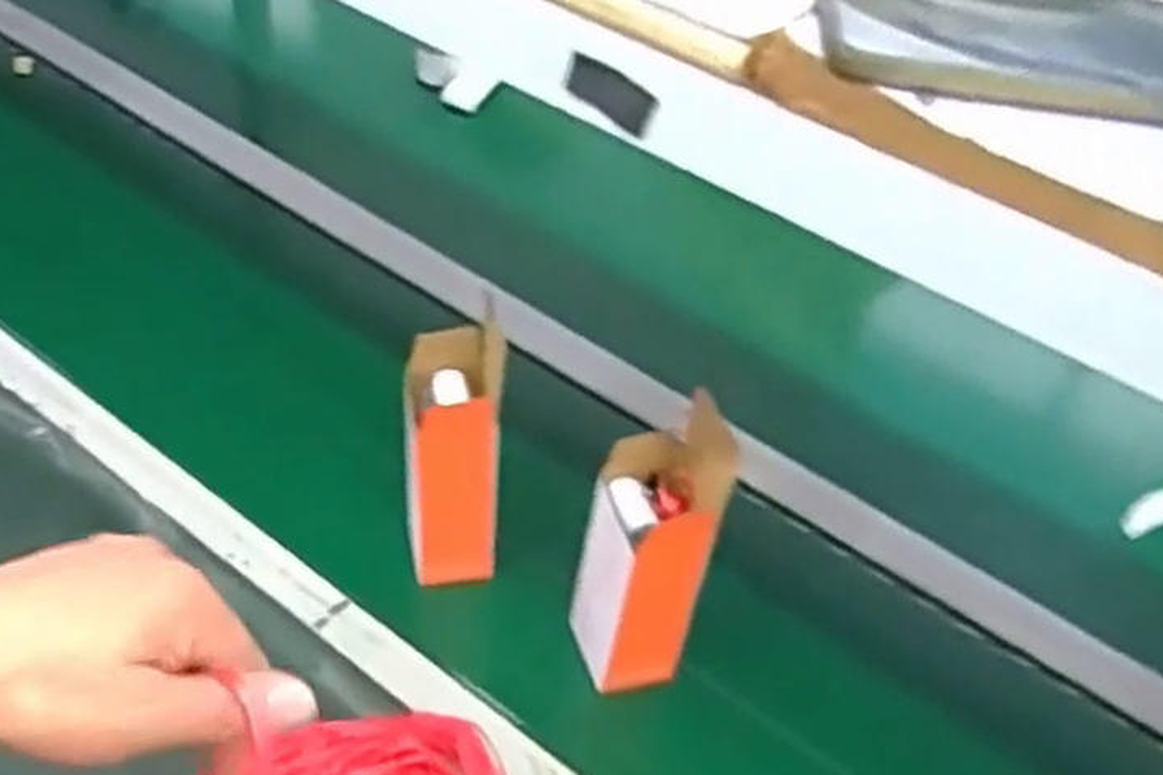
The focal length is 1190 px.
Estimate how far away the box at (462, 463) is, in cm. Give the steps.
Opposite edges: (455, 327), (455, 585)
True span ~ 18.6 cm
Span in pixels = 585 - 327 = 258 px
Depth = focal length * true span / span in pixels = 1190 * 18.6 / 258 = 85.8 cm
